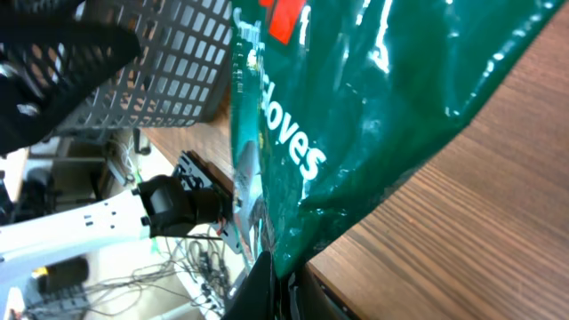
- What's the extra depth of the spot at pixel (94, 196) beyond the spot at pixel (82, 90) in cm? No need to be exact.
= 228
- Is the spot at pixel (465, 268) in excess of 61 cm from the lens?
= No.
- For the log: distance between the spot at pixel (82, 90) and the spot at pixel (58, 96) in cm? No need to be exact.
= 1
- I need to know if the spot at pixel (172, 268) is closer than 300 cm to the camera.
= Yes.
- If I'm looking through this camera, how far away is the spot at pixel (185, 220) in cm? No need to be exact.
= 42
- What's the camera depth reading for the spot at pixel (92, 300) in cm? No need to be exact.
= 236
